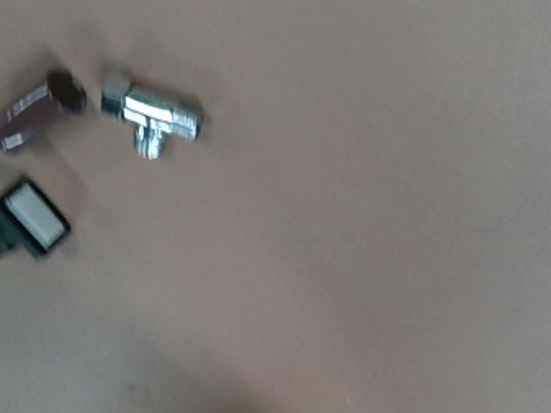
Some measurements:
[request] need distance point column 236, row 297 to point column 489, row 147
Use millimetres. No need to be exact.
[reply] 209mm
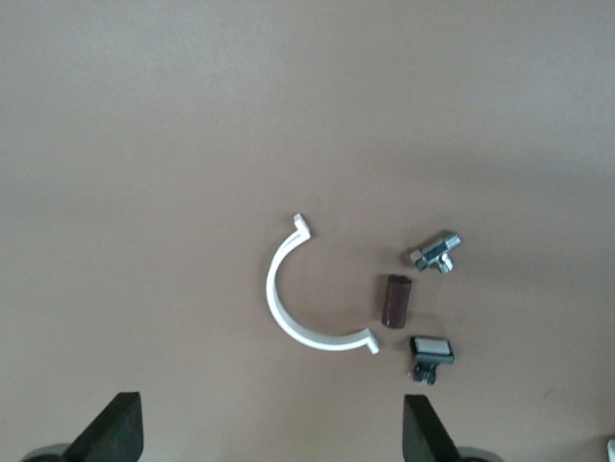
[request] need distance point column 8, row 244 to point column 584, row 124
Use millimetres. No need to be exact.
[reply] 700mm
